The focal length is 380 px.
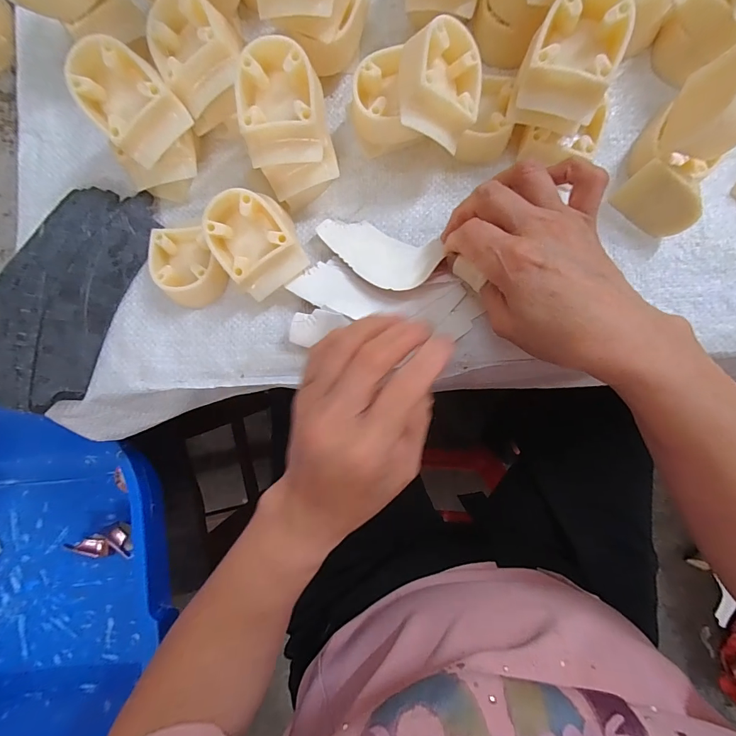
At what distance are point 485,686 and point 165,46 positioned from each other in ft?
1.342

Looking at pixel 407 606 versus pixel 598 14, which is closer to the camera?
pixel 598 14

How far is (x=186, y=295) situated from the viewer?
0.842 ft

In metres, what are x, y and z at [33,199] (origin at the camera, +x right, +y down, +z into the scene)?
(-0.248, -0.125, 0.284)

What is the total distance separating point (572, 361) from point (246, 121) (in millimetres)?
226

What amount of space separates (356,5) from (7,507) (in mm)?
707

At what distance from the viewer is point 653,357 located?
0.608ft

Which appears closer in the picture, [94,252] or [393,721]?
[393,721]

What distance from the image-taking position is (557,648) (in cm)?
22.7

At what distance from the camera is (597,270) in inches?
7.70

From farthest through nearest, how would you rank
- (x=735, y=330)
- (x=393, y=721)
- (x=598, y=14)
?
(x=735, y=330), (x=598, y=14), (x=393, y=721)

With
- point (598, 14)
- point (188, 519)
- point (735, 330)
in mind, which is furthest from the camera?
point (188, 519)

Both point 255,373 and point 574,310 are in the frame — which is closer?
point 574,310

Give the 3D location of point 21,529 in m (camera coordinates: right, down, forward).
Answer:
(-0.477, 0.223, 0.528)

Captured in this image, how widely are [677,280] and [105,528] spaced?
676 millimetres

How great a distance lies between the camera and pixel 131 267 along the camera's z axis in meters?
0.272

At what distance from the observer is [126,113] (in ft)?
0.773

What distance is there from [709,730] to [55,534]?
0.694 meters

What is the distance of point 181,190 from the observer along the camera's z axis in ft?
0.929

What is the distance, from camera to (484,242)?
20.5cm

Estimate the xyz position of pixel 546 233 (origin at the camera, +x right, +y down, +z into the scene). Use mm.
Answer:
(91, -69, 196)

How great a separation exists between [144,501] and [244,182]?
0.981ft

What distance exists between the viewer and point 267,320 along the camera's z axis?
26.9cm
